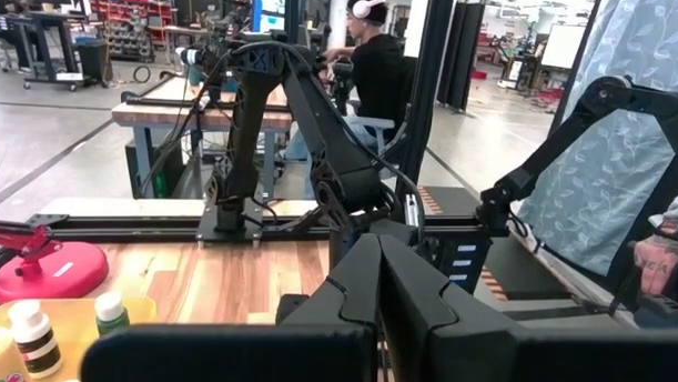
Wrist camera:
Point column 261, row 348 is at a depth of 0.03 m.
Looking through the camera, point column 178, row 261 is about 0.67 m away.
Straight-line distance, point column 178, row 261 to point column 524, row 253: 2.29 m.
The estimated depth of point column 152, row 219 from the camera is 0.76 m.
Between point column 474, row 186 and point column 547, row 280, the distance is 1.18 m.
